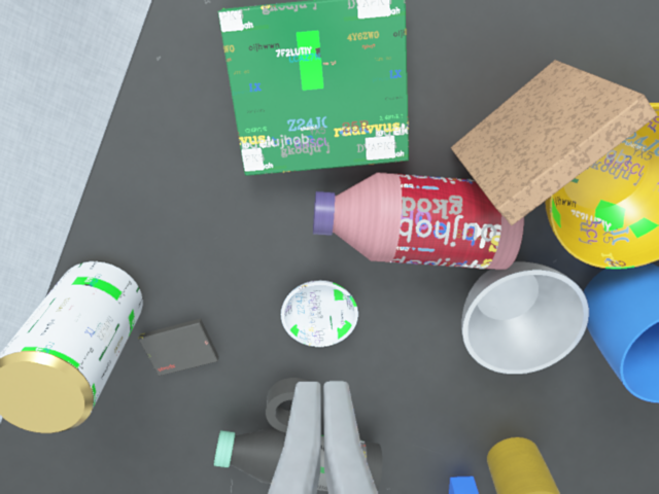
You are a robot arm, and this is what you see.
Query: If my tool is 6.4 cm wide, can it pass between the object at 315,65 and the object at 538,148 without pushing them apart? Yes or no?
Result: no
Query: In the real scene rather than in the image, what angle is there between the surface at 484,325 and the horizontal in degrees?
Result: 60°
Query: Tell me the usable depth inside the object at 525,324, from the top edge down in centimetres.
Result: 4.4 cm
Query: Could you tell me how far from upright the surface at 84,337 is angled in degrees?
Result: 0°
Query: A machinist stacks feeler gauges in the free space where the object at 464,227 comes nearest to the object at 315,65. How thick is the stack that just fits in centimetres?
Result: 0.7 cm
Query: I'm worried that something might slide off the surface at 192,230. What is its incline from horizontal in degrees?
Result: 0°
